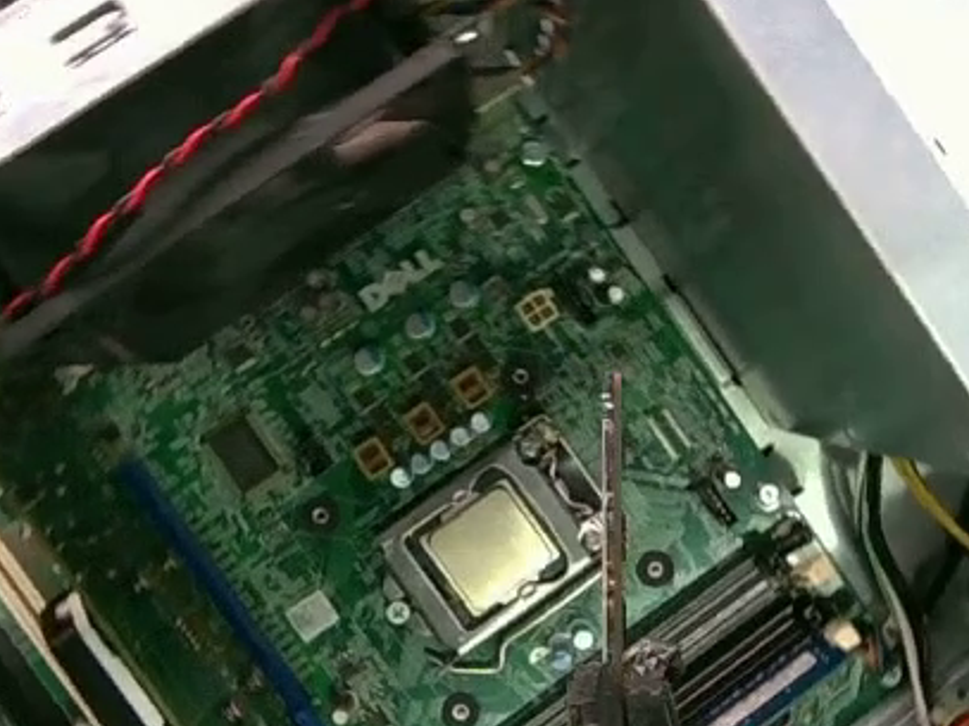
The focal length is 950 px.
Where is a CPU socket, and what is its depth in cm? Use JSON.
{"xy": [486, 548], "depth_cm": 29.0}
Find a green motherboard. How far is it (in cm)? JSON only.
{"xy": [322, 524], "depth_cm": 29.1}
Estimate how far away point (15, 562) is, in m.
0.268
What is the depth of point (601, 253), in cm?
30.2
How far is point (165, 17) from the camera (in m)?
0.137
